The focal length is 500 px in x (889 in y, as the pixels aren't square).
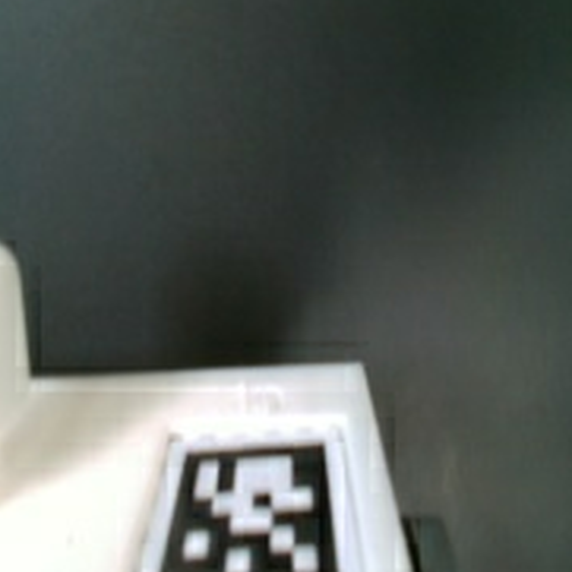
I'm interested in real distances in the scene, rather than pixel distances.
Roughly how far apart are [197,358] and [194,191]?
0.021 metres

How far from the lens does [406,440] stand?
0.394 ft

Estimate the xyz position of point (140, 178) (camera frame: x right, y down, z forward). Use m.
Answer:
(-0.031, -0.013, 0.106)

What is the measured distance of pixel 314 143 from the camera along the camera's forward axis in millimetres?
107

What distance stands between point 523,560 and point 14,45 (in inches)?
5.33

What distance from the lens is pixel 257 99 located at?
105 mm

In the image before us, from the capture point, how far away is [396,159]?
0.109 m

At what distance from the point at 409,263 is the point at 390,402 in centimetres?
2.0

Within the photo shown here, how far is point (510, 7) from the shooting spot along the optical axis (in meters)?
0.105

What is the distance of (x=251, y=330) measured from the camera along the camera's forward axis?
0.113 metres

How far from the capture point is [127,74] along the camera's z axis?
10.2 centimetres

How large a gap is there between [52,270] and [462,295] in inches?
3.58

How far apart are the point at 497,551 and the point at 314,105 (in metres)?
0.079

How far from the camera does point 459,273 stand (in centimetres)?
11.4

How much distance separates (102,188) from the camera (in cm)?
10.6

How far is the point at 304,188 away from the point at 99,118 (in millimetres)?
43

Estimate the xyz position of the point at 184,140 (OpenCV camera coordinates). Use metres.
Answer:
(-0.021, -0.017, 0.105)

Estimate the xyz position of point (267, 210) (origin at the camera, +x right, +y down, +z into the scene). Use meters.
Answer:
(-0.004, -0.009, 0.109)
